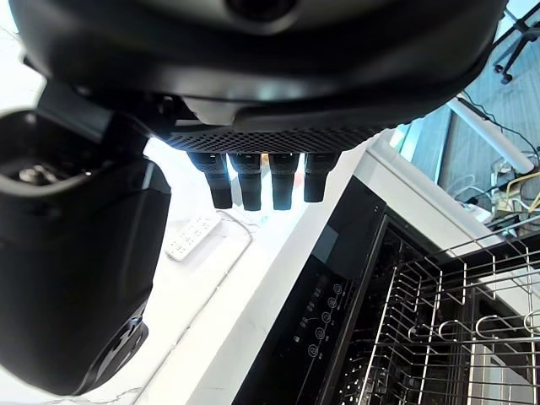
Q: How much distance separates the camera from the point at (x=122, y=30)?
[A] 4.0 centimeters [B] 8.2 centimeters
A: [A] 4.0 centimeters
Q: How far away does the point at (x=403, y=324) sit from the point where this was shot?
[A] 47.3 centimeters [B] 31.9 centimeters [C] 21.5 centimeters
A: [A] 47.3 centimeters
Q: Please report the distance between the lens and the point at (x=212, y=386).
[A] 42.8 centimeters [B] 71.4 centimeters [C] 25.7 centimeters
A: [C] 25.7 centimeters
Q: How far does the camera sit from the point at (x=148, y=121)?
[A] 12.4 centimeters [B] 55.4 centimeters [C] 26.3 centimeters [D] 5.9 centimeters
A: [D] 5.9 centimeters
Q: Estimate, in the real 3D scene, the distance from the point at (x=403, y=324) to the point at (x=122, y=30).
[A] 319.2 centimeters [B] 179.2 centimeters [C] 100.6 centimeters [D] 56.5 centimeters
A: [D] 56.5 centimeters
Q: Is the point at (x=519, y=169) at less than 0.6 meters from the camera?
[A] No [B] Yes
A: [A] No
